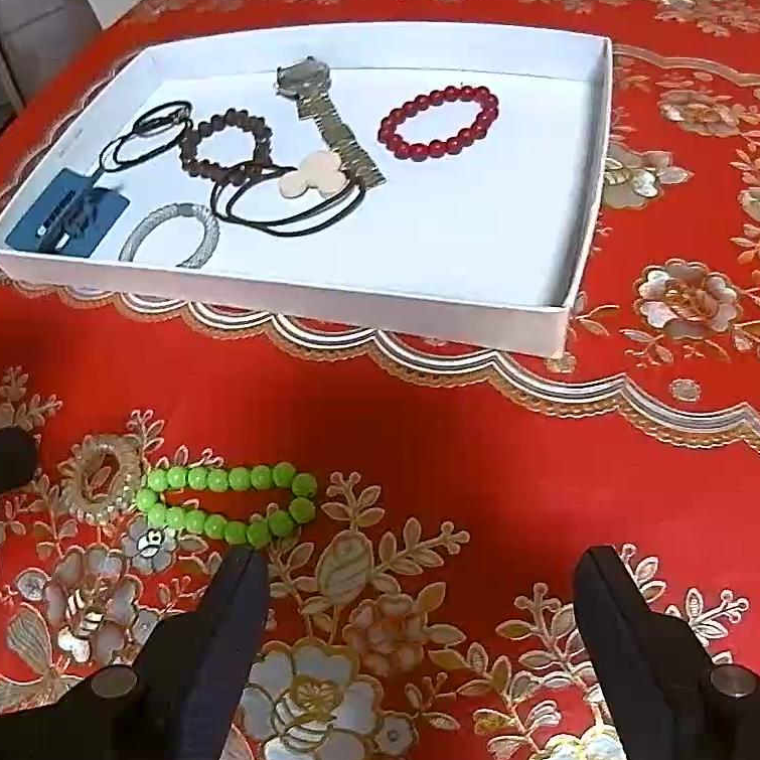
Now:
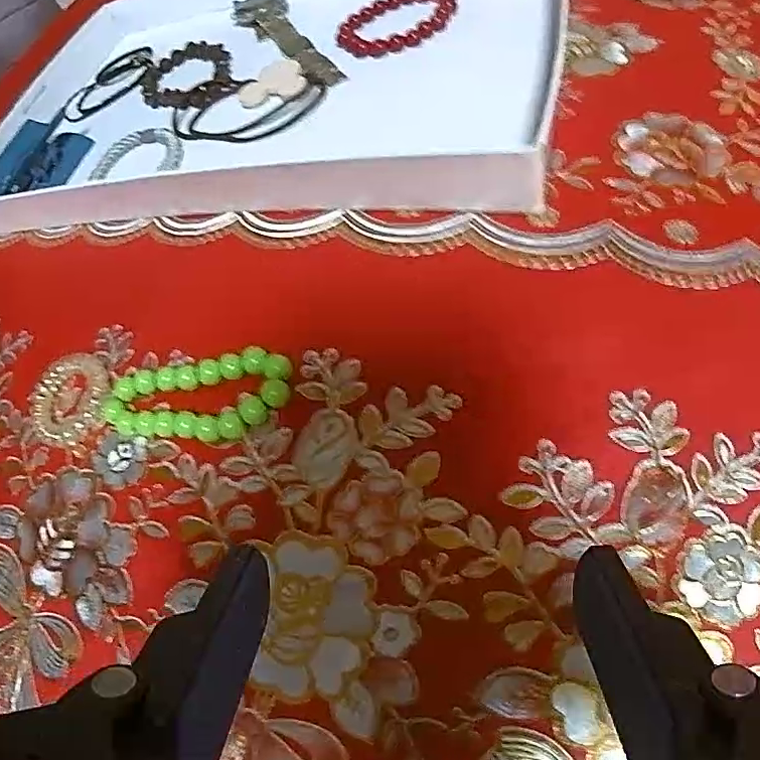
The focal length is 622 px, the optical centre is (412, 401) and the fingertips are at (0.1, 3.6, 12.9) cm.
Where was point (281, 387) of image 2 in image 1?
[308, 505]
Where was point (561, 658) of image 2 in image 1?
out of view
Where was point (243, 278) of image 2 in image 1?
[272, 381]
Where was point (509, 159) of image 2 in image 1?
[537, 315]
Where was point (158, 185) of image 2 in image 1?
[195, 277]
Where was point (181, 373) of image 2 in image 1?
[212, 475]
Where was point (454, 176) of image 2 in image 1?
[483, 318]
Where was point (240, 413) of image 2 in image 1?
[268, 524]
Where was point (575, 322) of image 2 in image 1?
[579, 473]
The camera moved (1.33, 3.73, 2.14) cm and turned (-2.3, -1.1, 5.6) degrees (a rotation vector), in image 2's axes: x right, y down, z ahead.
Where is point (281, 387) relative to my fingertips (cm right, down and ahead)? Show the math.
In image 1: (308, 505)
Lens distortion: small
Corrected for the turn = (308, 505) rotated by (2.3, 1.1, -5.6) degrees = (330, 488)
Disparity in y = 488 − 387 = 101 px
Pixels from centre = 488 − 401 = 87 px
Depth = (focal length × move down − pixels from centre × move ahead) ÷ disparity = (622 × 3.73 − 87 × 2.14) ÷ 101 = (2320.06 − 186.18) ÷ 101 = 2133.88 ÷ 101 = 21.1 cm
Right of the camera = (x − centre x) × depth ÷ focal length = (281 − 412) × 21.1 ÷ 622 = -4.4 cm
Down from the camera = (y − centre y) × depth ÷ focal length = (387 − 401) × 21.1 ÷ 622 = -0.5 cm
Offset = (right, down, depth) − fingertips = (-4.4, -0.5, 21.1) − (0.1, 3.6, 12.9) = (-4.5, -4.1, 8.2) cm
Between the fingers? no
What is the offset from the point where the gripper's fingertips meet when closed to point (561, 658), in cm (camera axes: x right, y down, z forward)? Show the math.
In image 1: out of view, so can't triangulate
Depth by eye ≈ 15.6 cm
Right of the camera ≈ 4.1 cm
Down from the camera ≈ 7.0 cm
Offset = (right, down, depth) − fingertips = (4.1, 7.0, 15.6) − (0.1, 3.6, 12.9) = (4.0, 3.4, 2.7) cm
Between the fingers? no
